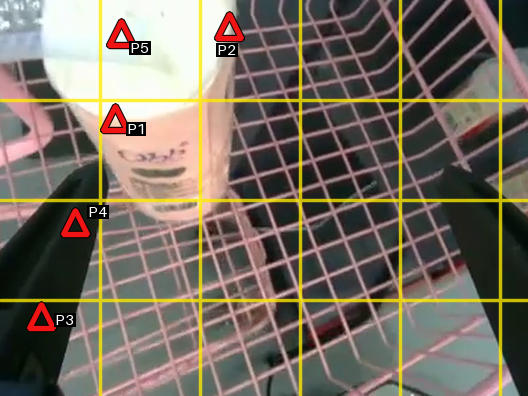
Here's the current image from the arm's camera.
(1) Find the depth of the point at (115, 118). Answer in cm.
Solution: 14.9 centimetres
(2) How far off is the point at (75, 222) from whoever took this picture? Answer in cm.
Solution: 10.5 centimetres
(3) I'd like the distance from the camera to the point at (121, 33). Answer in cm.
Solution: 14.9 centimetres
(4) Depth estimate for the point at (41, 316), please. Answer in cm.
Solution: 8.5 centimetres
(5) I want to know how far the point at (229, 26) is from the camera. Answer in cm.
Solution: 16.0 centimetres
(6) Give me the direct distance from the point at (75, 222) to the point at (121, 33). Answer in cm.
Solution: 7.7 centimetres
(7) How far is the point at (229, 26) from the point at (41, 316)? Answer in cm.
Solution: 11.9 centimetres
